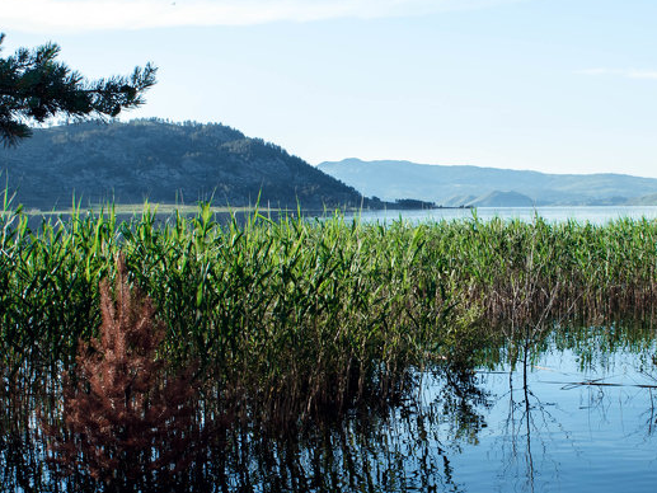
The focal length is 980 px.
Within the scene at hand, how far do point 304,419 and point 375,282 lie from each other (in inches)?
80.0

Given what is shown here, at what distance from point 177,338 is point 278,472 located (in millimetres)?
1463

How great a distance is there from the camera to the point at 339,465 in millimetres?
8891

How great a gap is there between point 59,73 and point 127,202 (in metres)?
63.4

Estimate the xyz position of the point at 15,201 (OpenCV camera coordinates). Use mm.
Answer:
(-3000, -424, 10122)

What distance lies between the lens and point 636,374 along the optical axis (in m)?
12.7

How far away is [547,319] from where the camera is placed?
18603 millimetres

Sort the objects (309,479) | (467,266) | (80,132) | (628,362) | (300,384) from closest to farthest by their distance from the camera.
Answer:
(309,479)
(300,384)
(628,362)
(467,266)
(80,132)

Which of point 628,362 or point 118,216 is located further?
point 628,362

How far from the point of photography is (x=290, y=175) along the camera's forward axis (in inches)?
3087

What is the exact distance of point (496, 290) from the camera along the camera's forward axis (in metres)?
17.9

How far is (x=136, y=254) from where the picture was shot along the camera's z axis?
29.4 feet

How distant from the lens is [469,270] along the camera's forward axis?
17.3 meters

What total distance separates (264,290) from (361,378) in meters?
2.03

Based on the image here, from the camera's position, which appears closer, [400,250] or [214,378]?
[214,378]

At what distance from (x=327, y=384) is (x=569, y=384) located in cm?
364

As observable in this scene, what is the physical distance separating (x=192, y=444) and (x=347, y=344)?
10.3 feet

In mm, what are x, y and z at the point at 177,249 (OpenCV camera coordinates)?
(-1319, 38, 9019)

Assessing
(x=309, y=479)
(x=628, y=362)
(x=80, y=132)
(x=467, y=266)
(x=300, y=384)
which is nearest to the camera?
(x=309, y=479)

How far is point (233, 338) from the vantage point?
29.5 ft

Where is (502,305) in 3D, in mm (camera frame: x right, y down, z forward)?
(3200, 1089, 17756)

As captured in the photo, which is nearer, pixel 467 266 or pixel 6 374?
pixel 6 374

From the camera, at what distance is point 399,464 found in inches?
352
